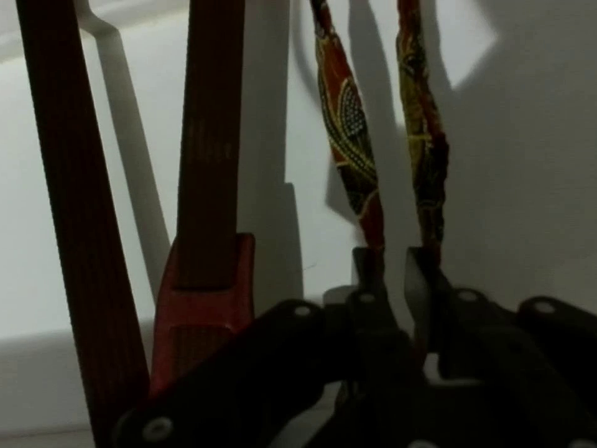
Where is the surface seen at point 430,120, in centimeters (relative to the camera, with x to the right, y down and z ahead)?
(4.4, -3.5, 15.1)

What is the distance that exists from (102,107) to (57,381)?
0.489ft

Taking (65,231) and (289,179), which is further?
(289,179)

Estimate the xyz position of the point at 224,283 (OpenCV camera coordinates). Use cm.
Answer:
(-2.8, 2.2, 16.9)

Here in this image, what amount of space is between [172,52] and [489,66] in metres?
0.17

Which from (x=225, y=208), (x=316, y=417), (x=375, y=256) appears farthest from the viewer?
(x=316, y=417)

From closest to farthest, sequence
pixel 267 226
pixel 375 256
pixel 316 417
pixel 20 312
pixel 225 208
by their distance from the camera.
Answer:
pixel 375 256, pixel 225 208, pixel 316 417, pixel 267 226, pixel 20 312

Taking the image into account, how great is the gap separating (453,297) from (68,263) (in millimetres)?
153

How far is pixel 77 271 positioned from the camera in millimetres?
191

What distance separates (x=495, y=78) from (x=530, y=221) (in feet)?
0.22

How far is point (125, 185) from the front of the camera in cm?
25.1

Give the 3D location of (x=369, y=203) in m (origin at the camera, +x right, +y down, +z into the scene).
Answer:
(0.025, -0.008, 0.164)

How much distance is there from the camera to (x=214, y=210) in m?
0.18

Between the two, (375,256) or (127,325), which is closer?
(375,256)

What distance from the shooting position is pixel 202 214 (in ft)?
0.58

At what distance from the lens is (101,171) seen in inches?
8.58

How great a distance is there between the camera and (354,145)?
0.532 feet

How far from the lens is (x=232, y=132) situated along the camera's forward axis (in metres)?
0.18

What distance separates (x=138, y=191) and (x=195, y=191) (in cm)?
8.4

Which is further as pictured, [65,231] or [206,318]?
[65,231]

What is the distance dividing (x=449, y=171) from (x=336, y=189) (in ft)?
0.17

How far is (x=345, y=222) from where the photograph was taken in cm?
21.5

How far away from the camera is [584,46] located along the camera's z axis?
20.0 centimetres
